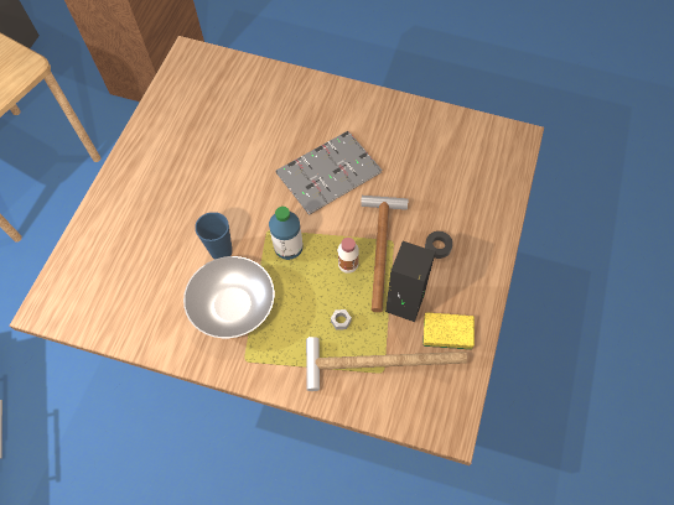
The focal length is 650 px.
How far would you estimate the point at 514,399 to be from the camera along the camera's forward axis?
6.313ft

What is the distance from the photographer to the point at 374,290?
141.9 centimetres

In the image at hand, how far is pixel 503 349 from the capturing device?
1998 millimetres

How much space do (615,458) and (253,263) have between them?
48.22 inches

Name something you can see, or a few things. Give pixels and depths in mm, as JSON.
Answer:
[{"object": "box", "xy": [409, 280], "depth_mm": 1239}, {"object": "hammer", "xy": [369, 362], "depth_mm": 1342}, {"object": "cup", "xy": [212, 230], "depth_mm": 1464}]

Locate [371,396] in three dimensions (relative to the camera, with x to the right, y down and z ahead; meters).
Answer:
(0.071, 0.300, 1.335)

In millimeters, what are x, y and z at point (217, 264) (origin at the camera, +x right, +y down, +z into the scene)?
(-261, 27, 1440)

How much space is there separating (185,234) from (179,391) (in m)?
0.646

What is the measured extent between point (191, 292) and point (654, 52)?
2168 mm

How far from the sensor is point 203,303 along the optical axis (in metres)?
1.426

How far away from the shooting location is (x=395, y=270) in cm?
123.1

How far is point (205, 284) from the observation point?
1.438 metres

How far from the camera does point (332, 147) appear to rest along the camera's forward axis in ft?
5.310

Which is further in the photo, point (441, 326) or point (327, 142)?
point (327, 142)

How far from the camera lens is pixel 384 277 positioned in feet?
4.733

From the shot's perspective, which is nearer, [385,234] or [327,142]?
[385,234]

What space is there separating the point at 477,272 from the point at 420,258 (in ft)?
0.900
